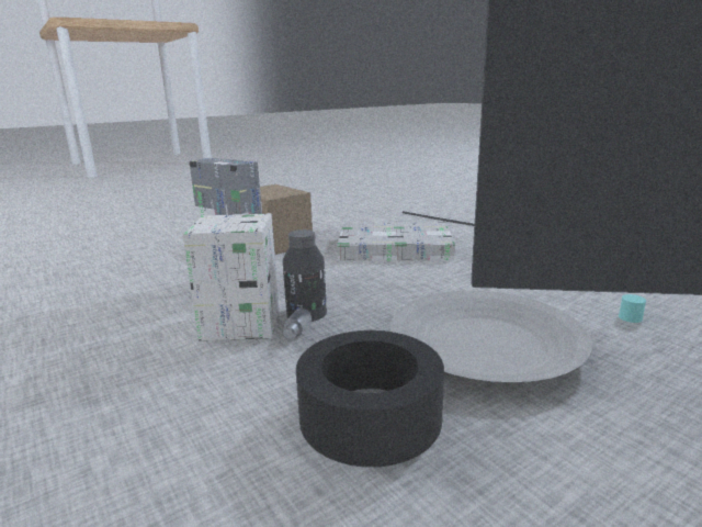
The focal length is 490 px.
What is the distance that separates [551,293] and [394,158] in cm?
123.9

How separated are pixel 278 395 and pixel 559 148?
30.1cm

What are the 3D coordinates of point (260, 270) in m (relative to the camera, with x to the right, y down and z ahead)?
(-0.092, 0.007, 0.503)

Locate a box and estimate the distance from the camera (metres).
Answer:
(233,276), 0.505 metres

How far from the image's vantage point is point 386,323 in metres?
0.557

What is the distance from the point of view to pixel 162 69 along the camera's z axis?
1954 mm

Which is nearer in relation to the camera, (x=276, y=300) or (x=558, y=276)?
(x=558, y=276)

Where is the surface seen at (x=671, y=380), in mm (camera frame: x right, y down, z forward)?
(285, 104, 438)

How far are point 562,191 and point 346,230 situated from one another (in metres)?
0.570

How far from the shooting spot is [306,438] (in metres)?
0.374

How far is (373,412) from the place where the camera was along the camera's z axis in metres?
0.332

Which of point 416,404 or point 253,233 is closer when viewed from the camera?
point 416,404

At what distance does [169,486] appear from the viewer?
13.22 inches

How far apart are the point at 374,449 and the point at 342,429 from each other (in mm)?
26

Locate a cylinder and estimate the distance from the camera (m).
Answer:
[632, 307], 0.538 m

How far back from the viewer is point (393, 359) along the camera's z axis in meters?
0.421

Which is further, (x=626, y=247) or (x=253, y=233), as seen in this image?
(x=253, y=233)

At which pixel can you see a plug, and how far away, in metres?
[296,324], 0.526 metres

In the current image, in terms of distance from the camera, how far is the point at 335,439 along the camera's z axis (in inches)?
13.69

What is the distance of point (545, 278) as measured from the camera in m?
0.286
